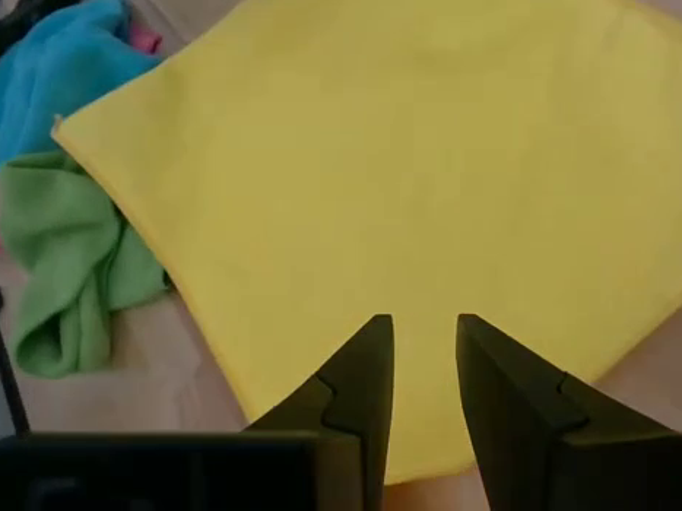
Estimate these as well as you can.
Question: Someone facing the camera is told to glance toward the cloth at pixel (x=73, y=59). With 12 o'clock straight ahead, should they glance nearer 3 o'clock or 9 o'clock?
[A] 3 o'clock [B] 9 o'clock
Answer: A

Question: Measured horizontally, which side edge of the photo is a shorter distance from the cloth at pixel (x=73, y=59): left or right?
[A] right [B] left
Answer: B

